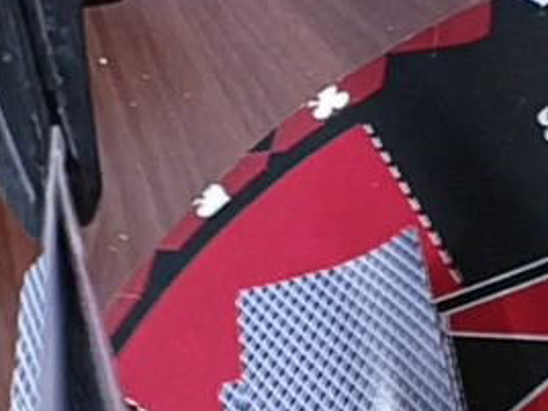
Which of point 416,197 and point 43,105 is the camera farther from?
point 416,197
What's the camera depth reading for point 385,203, in mm? Roughly is fine.
233
Which is closer to the camera if you compare point 362,119 and point 508,299?
point 508,299
If I'm looking through this camera, how far away is point 240,395, in mm? Roughly is fine.
195
How far is point 152,52 from where the picture was taken, in mm? Roughly is fine.
347
How far is it from point 385,203 over to point 416,197, in mm? Roughly is fine.
11
Checking: how far is point 43,105 from point 508,299, in mm? Roughly is fine.
145
